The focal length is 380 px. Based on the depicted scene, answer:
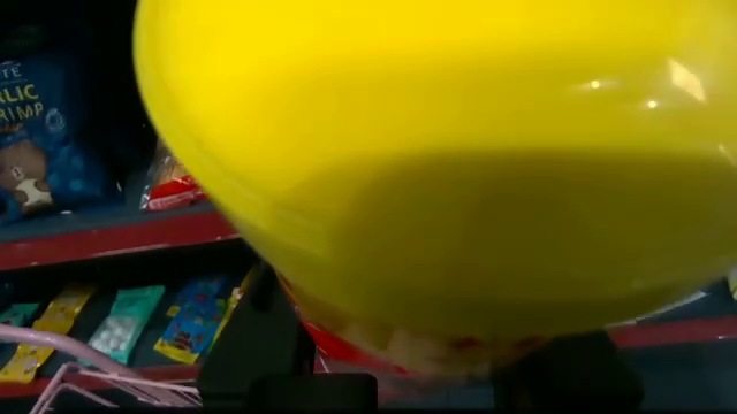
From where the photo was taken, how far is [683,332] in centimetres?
68.7

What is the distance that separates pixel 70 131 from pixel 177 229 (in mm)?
257

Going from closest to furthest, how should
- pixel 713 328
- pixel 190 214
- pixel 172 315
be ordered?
pixel 190 214 < pixel 713 328 < pixel 172 315

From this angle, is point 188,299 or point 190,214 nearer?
point 190,214

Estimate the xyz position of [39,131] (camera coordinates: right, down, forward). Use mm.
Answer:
(-512, -128, 561)

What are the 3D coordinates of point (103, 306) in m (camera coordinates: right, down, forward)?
(-0.729, 0.248, 0.991)

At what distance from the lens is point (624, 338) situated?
69.0 cm

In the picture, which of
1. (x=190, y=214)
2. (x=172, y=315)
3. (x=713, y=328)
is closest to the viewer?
(x=190, y=214)

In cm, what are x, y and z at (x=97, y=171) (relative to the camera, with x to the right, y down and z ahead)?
(-44.7, -6.9, 59.4)

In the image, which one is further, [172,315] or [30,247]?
[172,315]

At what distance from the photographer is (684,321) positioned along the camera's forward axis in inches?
26.83

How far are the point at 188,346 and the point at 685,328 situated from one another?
1.02 m

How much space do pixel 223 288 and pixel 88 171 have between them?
44.9 cm

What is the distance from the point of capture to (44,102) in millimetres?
564

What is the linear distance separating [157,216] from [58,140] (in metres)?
0.21

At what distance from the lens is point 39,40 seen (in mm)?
578

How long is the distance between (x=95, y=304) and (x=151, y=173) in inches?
26.74

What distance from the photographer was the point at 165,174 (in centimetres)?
53.6

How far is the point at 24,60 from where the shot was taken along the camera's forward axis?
559 mm

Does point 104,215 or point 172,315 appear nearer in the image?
point 104,215

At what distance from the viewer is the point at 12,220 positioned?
1.967ft

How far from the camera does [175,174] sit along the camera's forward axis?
526mm

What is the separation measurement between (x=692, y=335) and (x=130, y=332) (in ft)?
3.86
